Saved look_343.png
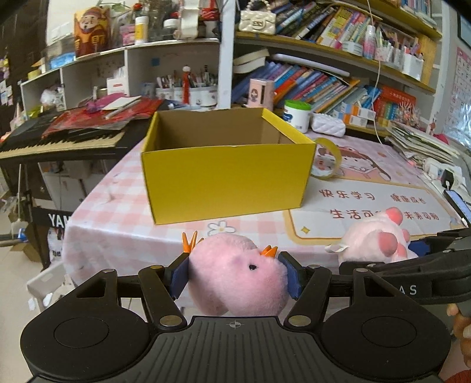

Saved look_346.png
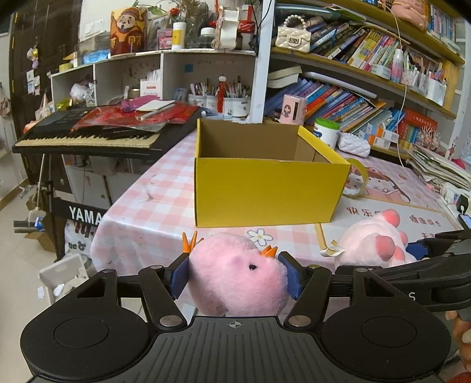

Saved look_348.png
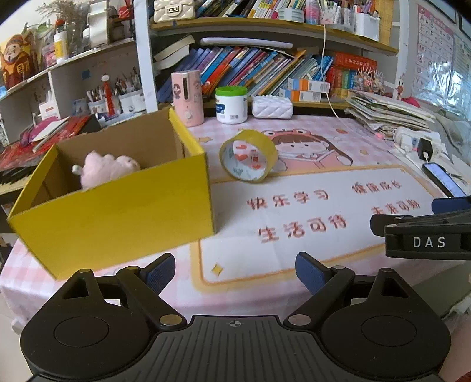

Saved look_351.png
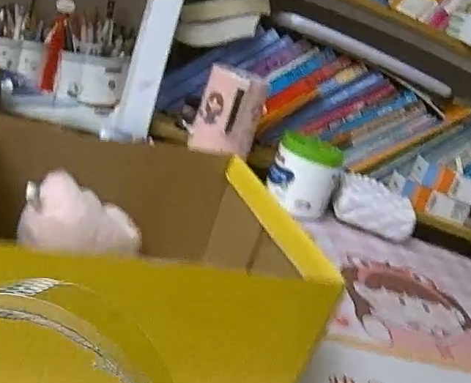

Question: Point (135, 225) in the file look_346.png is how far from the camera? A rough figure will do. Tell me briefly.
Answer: The depth is 32 centimetres.

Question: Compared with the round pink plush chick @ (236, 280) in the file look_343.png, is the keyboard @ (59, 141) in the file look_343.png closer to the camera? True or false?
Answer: false

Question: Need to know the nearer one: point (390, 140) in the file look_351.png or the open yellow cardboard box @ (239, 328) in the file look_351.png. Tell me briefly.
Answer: The open yellow cardboard box @ (239, 328) in the file look_351.png is nearer the lens.

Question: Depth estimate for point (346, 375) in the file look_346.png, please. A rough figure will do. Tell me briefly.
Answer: Depth: 4 centimetres.

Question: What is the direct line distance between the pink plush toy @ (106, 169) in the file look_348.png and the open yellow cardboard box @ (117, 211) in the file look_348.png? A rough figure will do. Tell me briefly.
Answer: 15 centimetres or so.

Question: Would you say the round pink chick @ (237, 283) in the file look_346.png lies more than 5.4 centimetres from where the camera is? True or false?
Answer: true

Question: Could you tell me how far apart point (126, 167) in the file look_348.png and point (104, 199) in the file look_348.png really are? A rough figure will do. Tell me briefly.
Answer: They're about 16 centimetres apart.

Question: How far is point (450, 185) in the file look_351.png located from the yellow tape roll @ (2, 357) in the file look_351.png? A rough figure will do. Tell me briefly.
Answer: Around 79 centimetres.

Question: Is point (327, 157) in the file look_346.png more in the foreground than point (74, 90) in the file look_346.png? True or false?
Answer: true

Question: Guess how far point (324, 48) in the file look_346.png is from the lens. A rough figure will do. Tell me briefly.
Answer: Somewhere near 62 centimetres.

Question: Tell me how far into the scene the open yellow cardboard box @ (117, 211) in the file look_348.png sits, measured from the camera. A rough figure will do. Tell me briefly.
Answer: Depth: 20 centimetres.

